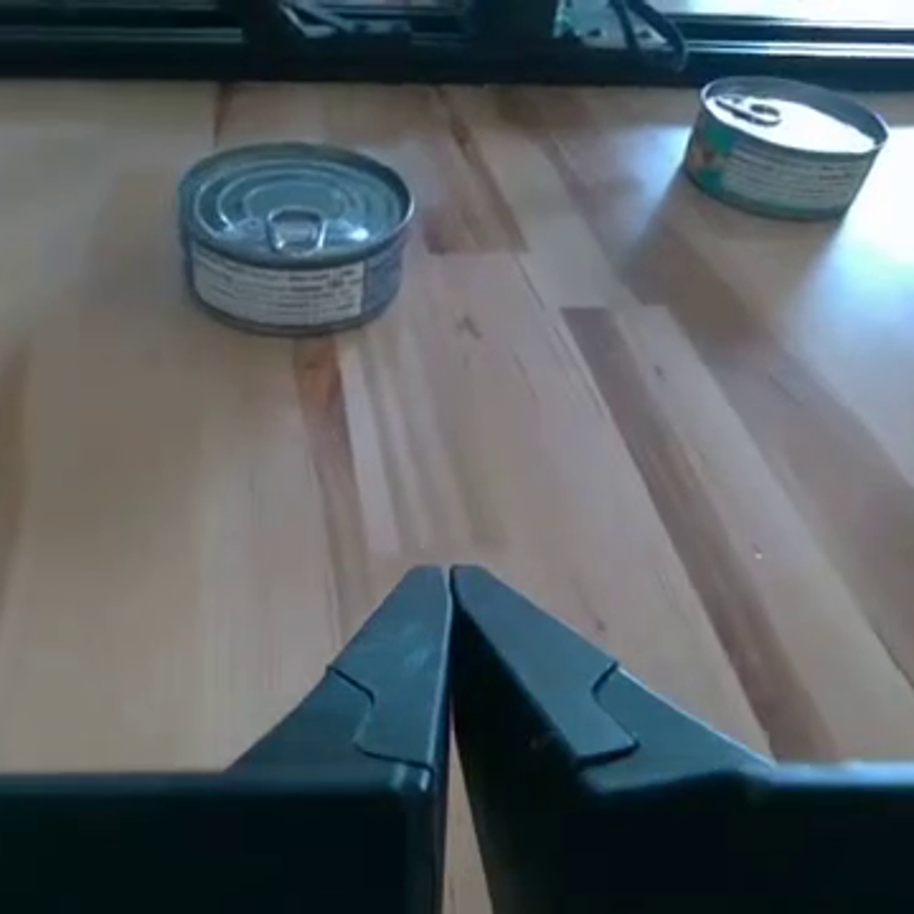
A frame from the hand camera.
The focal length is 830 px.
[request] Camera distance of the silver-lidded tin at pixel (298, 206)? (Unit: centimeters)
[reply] 30.1 cm
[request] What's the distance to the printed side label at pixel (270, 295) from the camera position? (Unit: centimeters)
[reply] 28.6 cm
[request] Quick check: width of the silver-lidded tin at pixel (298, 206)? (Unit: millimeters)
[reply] 77 mm
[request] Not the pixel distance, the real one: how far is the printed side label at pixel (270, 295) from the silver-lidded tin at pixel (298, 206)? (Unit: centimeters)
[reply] 4.0 cm
